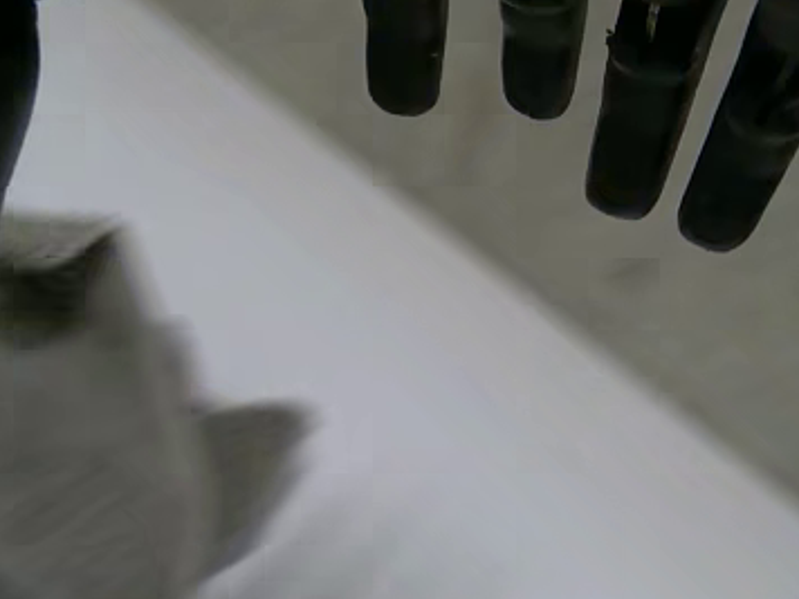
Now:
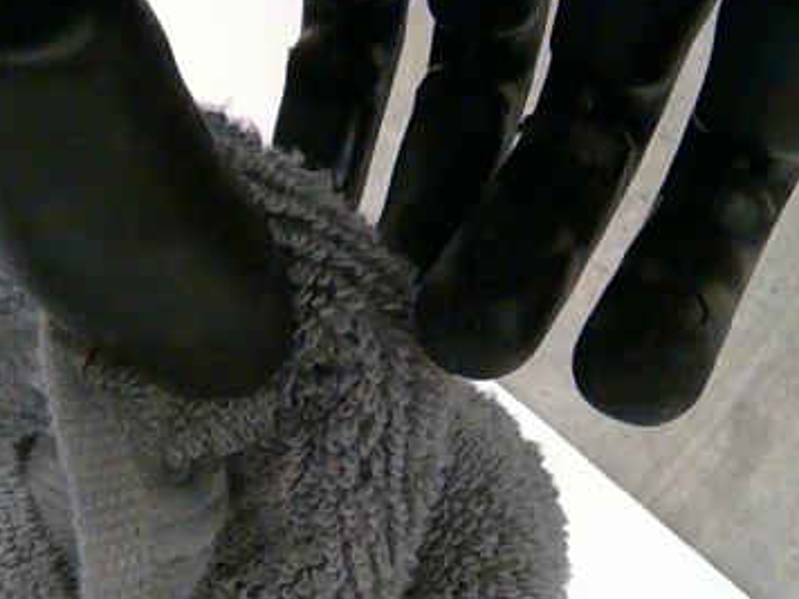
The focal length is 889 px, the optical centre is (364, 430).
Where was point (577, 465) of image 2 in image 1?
[329, 156]
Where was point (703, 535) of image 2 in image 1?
[452, 212]
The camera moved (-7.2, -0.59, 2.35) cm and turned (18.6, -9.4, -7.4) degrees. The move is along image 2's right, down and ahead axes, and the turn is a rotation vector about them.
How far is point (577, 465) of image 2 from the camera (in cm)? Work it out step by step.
In image 1: (329, 156)
Lens distortion: small
With the camera's turn undone = (329, 156) rotated by (-18.6, 9.4, 7.4) degrees = (491, 459)
Parallax in x = 491 − 577 = -86 px
Pixels from centre = 491 − 364 = 127 px
Depth = (focal length × move right − pixels from centre × move ahead) ÷ parallax = (889 × (-7.2) − 127 × 2.35) ÷ (-86) = (-6400.8 − 298.45) ÷ (-86) = -6699.25 ÷ (-86) = 77.9 cm
